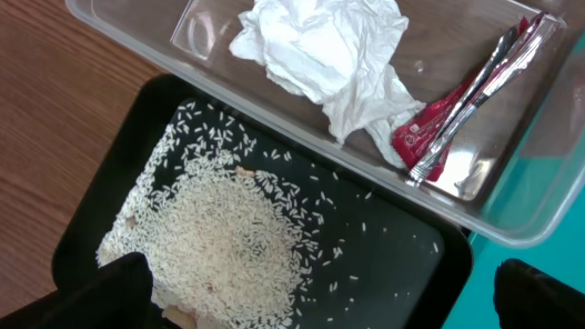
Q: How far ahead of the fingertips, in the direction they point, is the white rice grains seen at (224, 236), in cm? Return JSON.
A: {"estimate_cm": 16.3}
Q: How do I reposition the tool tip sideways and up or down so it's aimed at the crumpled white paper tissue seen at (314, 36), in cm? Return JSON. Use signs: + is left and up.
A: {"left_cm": 0.8, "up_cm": 2.8}
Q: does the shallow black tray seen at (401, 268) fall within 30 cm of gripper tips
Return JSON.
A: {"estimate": true}
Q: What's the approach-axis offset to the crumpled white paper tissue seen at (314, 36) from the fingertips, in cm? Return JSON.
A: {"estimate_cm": 20.6}
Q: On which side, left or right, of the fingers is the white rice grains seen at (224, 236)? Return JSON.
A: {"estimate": "left"}
